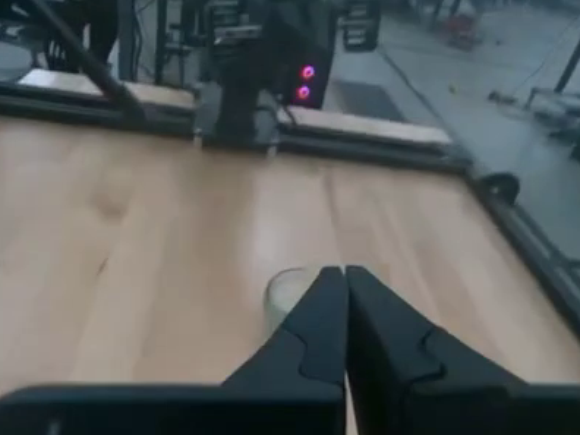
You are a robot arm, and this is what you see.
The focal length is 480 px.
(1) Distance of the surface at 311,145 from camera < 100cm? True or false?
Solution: true
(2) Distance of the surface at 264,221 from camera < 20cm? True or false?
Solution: false
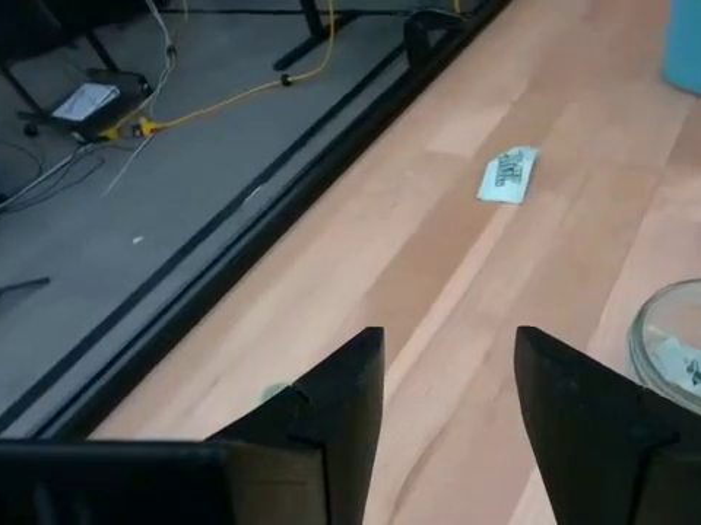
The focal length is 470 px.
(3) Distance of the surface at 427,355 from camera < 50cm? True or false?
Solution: true
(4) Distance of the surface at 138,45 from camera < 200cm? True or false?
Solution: false
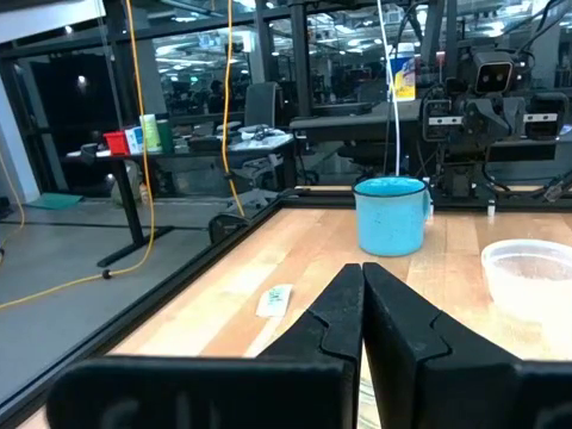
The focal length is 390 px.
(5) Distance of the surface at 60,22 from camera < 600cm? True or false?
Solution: true
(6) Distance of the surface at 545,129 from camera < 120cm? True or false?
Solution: true
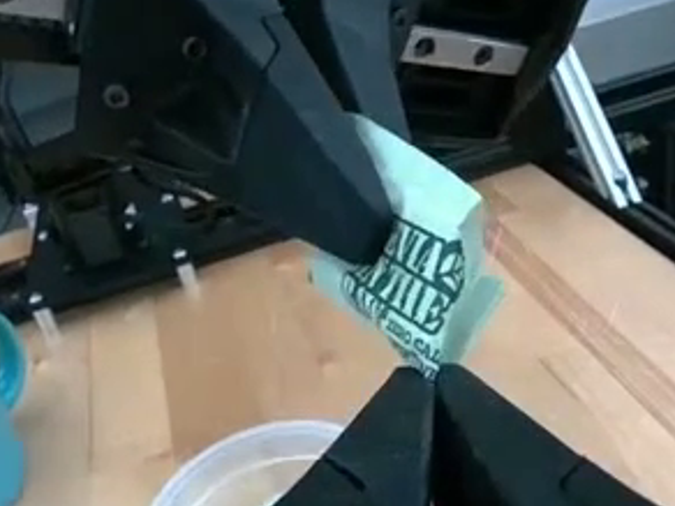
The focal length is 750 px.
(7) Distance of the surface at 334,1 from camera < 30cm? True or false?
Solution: true
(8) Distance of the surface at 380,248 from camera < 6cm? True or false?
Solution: false
